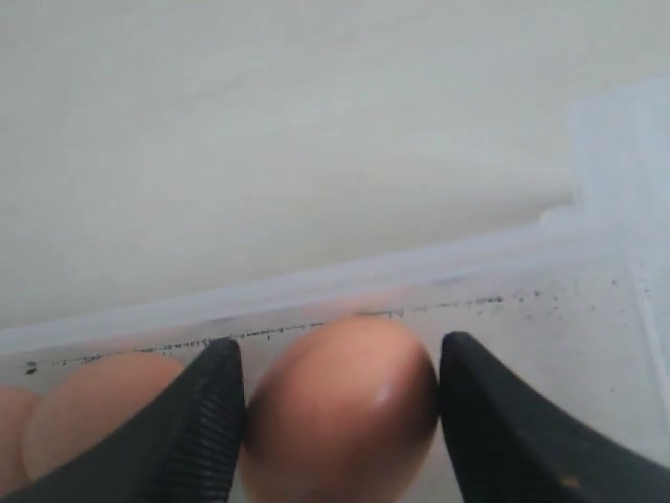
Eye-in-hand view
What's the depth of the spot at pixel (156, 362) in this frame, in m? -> 0.15 m
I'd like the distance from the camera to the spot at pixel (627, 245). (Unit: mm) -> 135 mm
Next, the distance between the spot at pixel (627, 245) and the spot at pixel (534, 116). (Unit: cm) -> 4 cm
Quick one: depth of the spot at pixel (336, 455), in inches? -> 4 in
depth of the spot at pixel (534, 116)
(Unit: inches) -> 6 in
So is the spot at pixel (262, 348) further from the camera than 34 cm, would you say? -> no
